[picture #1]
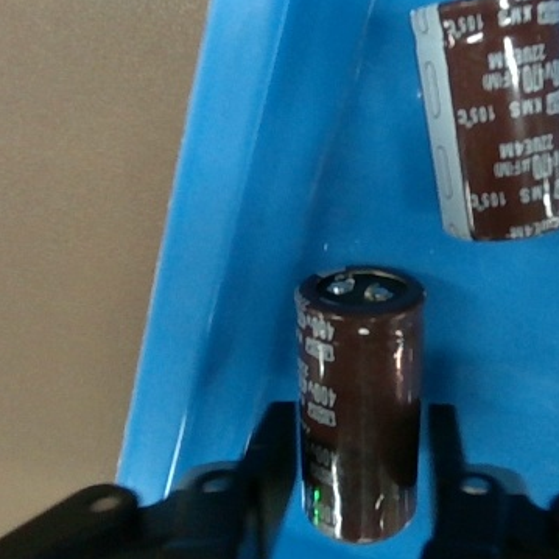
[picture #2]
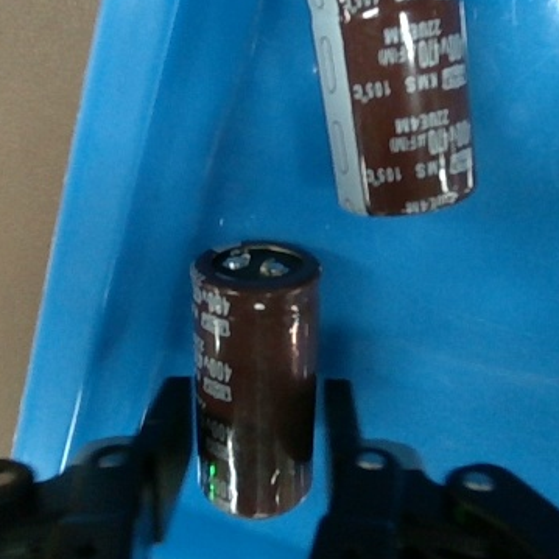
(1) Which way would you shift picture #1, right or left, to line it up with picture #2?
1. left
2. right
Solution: 1. left
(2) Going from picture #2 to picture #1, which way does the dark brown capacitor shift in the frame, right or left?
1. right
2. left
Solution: 1. right
